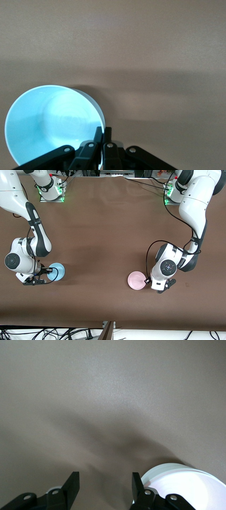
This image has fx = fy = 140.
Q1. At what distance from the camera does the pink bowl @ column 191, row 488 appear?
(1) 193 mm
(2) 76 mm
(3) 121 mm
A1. 1

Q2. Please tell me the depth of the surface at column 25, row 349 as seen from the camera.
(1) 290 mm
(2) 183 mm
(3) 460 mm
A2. 2

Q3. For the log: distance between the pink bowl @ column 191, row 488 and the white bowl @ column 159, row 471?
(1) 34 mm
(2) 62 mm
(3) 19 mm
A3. 2

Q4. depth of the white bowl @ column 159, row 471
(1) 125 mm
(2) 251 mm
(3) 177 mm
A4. 3

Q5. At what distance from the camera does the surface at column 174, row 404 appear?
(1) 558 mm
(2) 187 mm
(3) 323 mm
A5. 2

